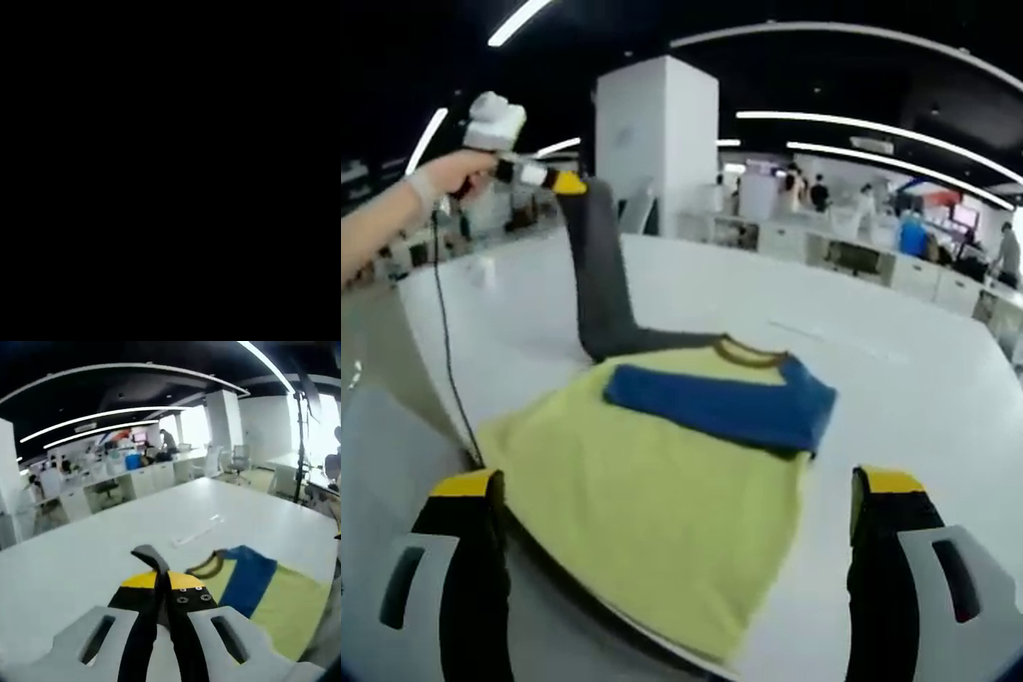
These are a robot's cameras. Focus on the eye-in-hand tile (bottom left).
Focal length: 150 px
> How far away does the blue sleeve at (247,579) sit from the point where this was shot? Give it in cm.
36.5 centimeters, roughly.
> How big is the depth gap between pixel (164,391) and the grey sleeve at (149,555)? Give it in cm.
Close to 329.4 centimeters.
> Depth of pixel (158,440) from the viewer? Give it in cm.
About 684.0 centimeters.
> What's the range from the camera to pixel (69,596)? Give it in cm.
Depth: 35.7 centimeters.
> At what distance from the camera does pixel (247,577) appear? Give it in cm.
Its depth is about 37.0 centimeters.
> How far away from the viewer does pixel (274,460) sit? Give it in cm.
Approximately 205.7 centimeters.
